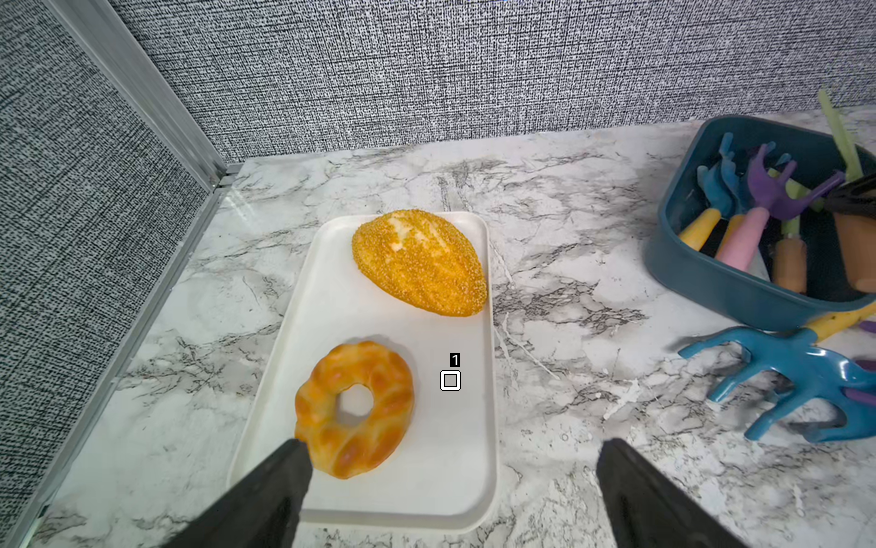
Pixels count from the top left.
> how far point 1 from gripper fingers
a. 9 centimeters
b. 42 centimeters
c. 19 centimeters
c
